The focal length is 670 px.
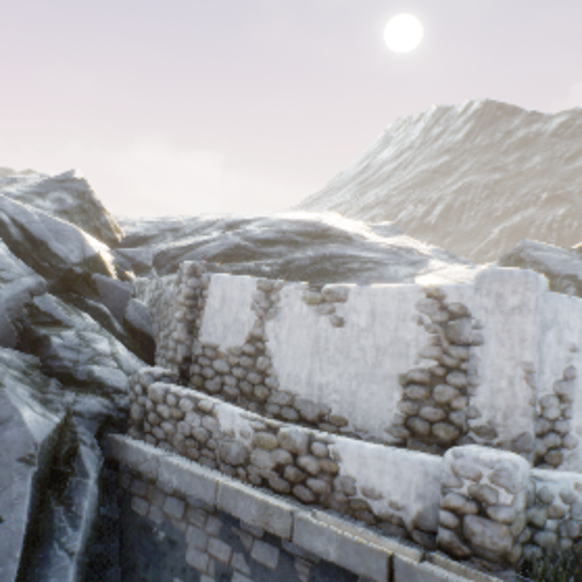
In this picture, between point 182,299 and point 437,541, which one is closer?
point 437,541

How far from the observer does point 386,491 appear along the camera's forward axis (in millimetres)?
8103

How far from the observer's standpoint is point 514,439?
8.21 m

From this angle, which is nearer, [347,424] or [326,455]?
[326,455]

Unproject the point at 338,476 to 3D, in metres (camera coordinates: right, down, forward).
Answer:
(0.53, 2.27, 8.60)

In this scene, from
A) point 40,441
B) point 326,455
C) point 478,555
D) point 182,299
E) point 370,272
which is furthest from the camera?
point 370,272

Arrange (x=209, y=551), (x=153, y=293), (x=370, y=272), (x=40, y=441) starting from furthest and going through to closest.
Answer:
(x=370, y=272) → (x=153, y=293) → (x=40, y=441) → (x=209, y=551)

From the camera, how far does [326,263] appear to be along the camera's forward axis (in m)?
23.5

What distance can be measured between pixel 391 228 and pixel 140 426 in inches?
792

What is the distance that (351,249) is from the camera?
24974 mm

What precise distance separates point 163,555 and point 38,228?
7.77 meters

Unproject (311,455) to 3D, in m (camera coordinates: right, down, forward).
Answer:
(0.20, 2.10, 8.92)

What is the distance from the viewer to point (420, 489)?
7807 millimetres

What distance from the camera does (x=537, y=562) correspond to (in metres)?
7.10

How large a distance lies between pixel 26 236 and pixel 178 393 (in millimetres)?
5833

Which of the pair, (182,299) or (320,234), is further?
(320,234)

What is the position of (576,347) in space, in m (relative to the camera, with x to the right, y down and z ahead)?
(3.44, 0.66, 8.90)

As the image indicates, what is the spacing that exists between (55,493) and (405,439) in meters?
5.68

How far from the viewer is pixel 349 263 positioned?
23998 mm

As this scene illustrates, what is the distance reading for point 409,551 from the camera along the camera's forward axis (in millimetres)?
7481

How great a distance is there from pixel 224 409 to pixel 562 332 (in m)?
4.71

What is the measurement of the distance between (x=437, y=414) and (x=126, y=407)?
565cm

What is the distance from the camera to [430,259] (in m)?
26.1
